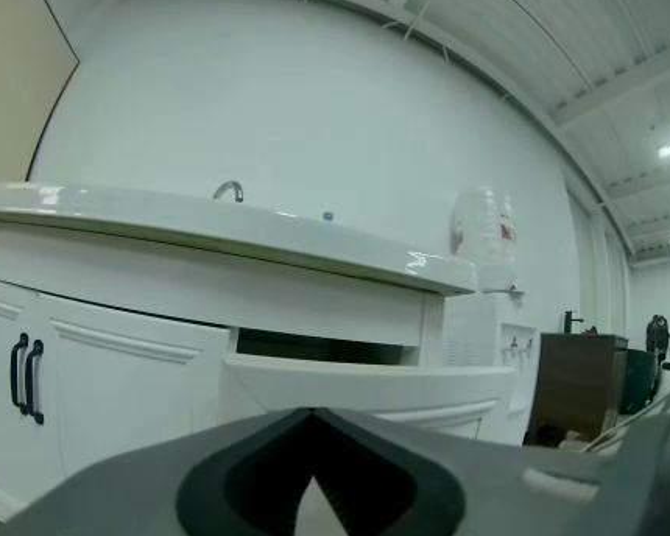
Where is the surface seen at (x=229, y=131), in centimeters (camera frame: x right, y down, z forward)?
(-38.3, -52.7, 78.1)

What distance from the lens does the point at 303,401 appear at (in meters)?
0.131

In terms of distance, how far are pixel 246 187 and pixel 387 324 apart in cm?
67.1

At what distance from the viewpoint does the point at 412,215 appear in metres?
0.990

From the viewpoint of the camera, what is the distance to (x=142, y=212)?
0.705 ft

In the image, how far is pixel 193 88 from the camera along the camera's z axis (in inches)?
30.13

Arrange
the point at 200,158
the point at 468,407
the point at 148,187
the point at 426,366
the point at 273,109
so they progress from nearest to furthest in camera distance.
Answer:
the point at 468,407, the point at 426,366, the point at 148,187, the point at 200,158, the point at 273,109

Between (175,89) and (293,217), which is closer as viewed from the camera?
(293,217)

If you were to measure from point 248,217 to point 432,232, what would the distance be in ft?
3.050

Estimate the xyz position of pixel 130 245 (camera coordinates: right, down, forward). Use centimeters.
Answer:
(-26.2, -3.5, 23.9)

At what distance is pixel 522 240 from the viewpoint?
130.5 centimetres

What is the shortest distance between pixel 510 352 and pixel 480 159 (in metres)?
1.129

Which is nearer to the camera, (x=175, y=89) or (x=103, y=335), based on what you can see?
(x=103, y=335)

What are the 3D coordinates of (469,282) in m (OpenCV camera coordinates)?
(0.219, 0.021, 0.361)

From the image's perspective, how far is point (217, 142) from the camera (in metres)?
0.757

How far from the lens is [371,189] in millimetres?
939

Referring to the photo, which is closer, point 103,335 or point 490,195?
point 103,335

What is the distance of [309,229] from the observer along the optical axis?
0.922 feet

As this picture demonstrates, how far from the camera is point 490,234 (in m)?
0.873

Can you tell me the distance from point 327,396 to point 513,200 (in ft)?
5.745

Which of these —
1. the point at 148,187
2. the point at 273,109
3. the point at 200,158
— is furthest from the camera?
the point at 273,109

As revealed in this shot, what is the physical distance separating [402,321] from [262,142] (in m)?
0.812

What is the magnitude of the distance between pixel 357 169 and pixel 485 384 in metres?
0.903
